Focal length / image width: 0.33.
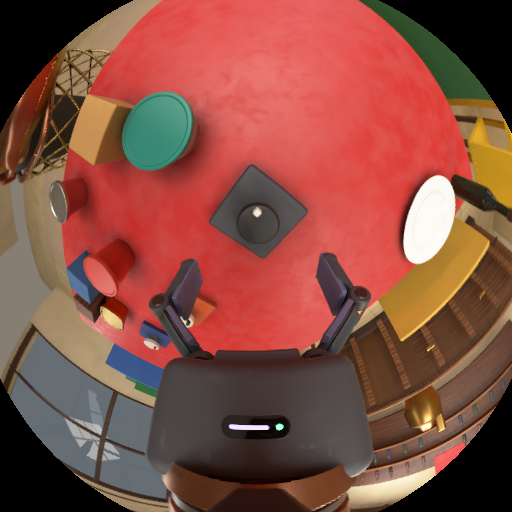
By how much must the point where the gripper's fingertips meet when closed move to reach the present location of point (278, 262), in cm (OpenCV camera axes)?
(3.9, 0.2, 17.1)

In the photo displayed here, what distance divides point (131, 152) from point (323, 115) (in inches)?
10.41

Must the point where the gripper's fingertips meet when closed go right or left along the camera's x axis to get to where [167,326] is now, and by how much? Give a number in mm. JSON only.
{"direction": "left", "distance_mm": 53}

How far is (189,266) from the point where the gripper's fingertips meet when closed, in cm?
5.4

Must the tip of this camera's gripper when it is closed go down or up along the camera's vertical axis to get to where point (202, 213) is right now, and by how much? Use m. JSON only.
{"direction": "up", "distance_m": 0.077}

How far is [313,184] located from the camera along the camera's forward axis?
0.758 ft

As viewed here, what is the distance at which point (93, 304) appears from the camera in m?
0.33

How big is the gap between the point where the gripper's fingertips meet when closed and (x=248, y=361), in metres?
0.09

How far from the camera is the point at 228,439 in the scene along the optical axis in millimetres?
27

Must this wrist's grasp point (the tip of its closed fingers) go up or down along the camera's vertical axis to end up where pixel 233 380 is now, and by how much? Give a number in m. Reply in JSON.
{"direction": "down", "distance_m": 0.029}

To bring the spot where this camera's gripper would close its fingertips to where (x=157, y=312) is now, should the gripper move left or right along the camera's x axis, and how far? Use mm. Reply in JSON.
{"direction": "left", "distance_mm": 60}

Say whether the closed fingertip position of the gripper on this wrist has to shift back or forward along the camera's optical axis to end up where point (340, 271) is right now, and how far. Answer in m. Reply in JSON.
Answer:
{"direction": "back", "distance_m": 0.031}

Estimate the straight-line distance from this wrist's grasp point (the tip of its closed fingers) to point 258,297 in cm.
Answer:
23.4

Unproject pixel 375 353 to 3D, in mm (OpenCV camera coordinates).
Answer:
(1418, 1157, 1447)

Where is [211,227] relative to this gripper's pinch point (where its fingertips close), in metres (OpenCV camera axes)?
(-0.075, -0.056, 0.135)

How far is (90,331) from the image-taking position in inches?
67.46

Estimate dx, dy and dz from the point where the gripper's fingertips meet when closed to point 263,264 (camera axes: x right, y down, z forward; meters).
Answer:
(0.012, 0.006, 0.174)

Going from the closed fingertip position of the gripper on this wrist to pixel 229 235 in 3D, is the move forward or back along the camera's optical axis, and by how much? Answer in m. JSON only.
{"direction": "forward", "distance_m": 0.123}

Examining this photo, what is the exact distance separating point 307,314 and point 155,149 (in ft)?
1.43

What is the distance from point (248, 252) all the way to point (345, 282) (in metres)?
0.21
